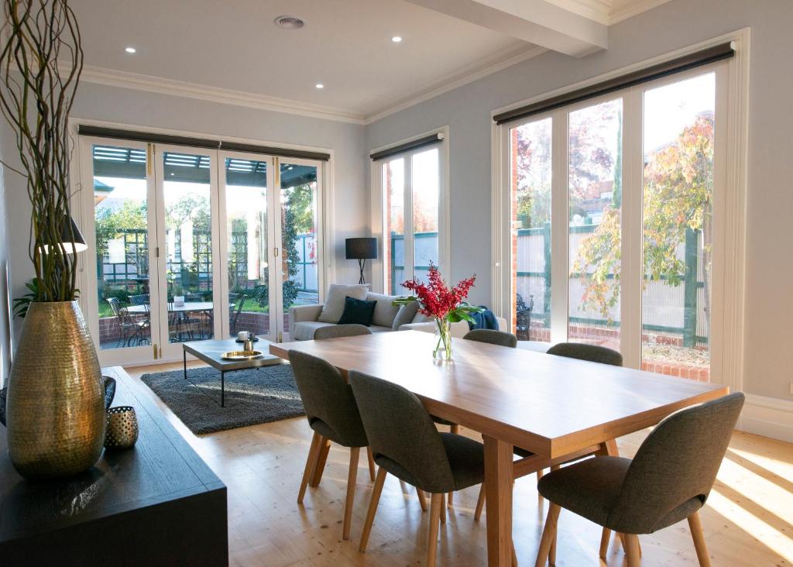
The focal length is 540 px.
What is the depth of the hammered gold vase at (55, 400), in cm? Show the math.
Edge pixels: (58, 301), (57, 477)
True size ≈ 37.8 cm
Size in pixels = √((58 - 57)² + (477 - 301)²) = 176 px
Depth = focal length · true size / size in pixels = 540 · 37.8 / 176 = 116.0 cm
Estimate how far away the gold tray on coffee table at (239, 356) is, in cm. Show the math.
Edge pixels: (221, 355), (262, 355)
True size ≈ 33.6 cm
Size in pixels = 262 - 221 = 41 px
Depth = focal length · true size / size in pixels = 540 · 33.6 / 41 = 442.5 cm
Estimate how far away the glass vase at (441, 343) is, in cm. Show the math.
Edge pixels: (444, 319), (442, 361)
True size ≈ 20.2 cm
Size in pixels = √((444 - 442)² + (361 - 319)²) = 42 px
Depth = focal length · true size / size in pixels = 540 · 20.2 / 42 = 259.7 cm
